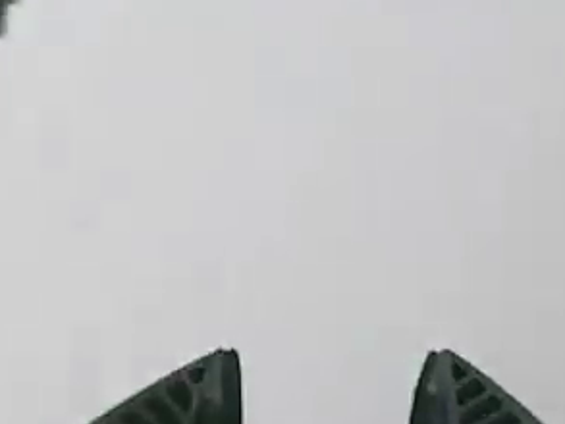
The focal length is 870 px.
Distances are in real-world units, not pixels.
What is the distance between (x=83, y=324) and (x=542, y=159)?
0.319 metres

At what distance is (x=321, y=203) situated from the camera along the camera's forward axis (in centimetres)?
51.5

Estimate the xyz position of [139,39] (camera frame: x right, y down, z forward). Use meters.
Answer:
(-0.086, -0.104, 0.525)

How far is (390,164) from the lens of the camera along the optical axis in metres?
0.496

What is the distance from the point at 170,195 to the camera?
0.546m

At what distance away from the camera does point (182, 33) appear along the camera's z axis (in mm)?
516

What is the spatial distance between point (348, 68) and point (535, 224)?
0.136 m

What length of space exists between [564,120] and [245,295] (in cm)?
21.9

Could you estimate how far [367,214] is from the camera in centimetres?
50.7

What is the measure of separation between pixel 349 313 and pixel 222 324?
0.281 feet

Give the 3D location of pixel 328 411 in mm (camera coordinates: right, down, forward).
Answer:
(29, 126, 549)

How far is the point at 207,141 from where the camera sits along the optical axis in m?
0.529

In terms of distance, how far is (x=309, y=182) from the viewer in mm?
515

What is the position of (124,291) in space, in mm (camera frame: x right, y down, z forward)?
(-104, 53, 574)

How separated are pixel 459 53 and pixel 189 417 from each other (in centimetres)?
38.8

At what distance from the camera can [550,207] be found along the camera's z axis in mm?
473

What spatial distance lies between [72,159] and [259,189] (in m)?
0.127

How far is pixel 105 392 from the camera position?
597mm
